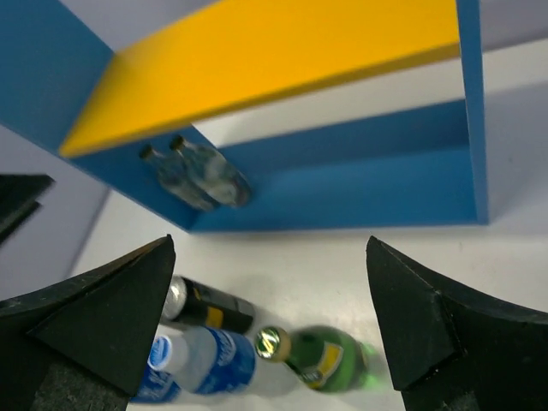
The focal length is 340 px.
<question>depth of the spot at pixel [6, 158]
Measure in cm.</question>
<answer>71.5 cm, roughly.</answer>
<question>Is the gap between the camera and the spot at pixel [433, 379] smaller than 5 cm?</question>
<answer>No</answer>
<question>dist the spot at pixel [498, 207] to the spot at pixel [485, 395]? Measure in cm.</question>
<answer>Around 41.3 cm.</answer>
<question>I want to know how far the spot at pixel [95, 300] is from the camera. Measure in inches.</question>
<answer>3.5 in.</answer>
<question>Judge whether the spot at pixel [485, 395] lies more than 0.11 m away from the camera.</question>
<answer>No</answer>
